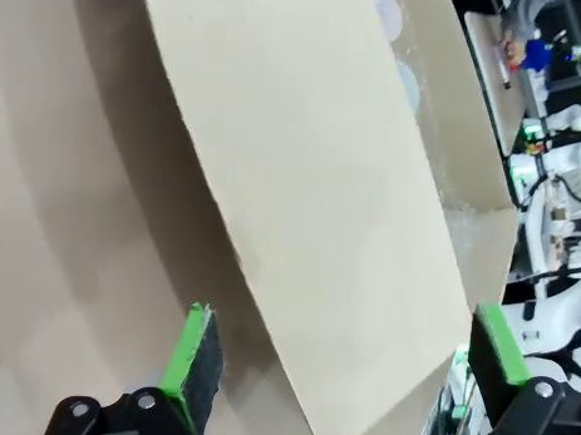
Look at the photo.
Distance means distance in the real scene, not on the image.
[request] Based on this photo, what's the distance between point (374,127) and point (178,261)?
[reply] 0.123 m.
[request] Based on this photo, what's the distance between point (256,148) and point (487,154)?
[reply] 0.362 m.
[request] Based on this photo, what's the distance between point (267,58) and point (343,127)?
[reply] 0.050 m.
